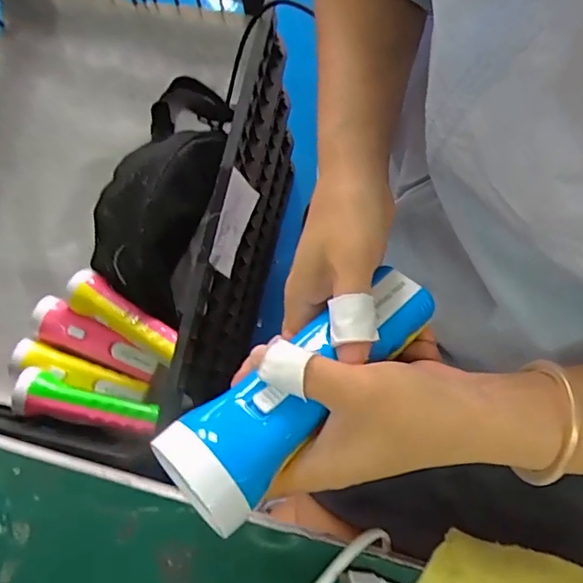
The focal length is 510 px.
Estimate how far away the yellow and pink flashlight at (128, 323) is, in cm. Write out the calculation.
Endpoints: (69, 280), (172, 356)
Actual size ≈ 15.1 cm
Size in the image = √((172 - 69)² + (356 - 280)²) = 128 px
Distance = focal length × actual size / size in the image = 510 × 15.1 / 128 = 60.2 cm
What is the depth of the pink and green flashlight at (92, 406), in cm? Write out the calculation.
Endpoints: (13, 387), (153, 430)
Actual size ≈ 16.4 cm
Size in the image = √((153 - 13)² + (430 - 387)²) = 146 px
Distance = focal length × actual size / size in the image = 510 × 16.4 / 146 = 57.3 cm
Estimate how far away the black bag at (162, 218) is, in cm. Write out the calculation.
Endpoints: (189, 77), (130, 302)
Actual size ≈ 28.9 cm
Size in the image = √((189 - 130)² + (302 - 77)²) = 233 px
Distance = focal length × actual size / size in the image = 510 × 28.9 / 233 = 63.3 cm
